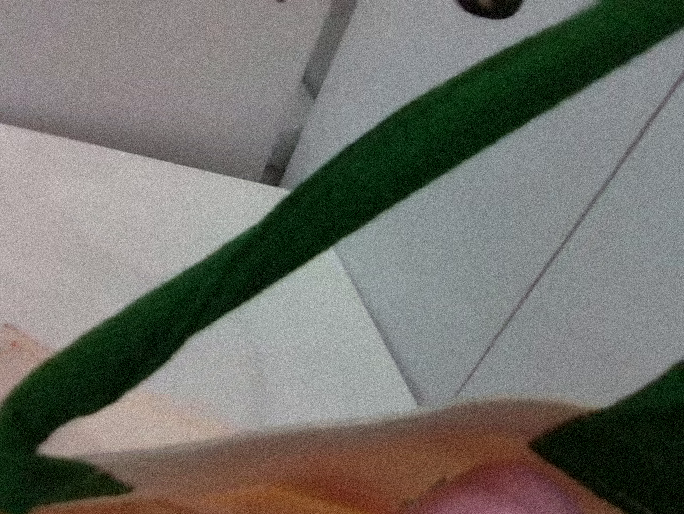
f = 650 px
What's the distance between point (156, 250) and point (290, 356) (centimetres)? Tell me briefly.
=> Looks like 12 cm.
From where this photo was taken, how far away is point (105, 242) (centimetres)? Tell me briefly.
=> Point (105, 242) sits about 44 cm away.
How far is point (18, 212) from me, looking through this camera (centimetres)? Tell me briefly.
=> 43 cm or so.
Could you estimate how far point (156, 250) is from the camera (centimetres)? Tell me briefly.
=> The depth is 45 cm.
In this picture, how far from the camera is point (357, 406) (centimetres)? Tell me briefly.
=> I'd estimate 41 cm.
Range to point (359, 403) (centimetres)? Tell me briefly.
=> Its depth is about 42 cm.
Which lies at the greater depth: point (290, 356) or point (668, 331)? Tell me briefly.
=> Point (290, 356), it's more distant.
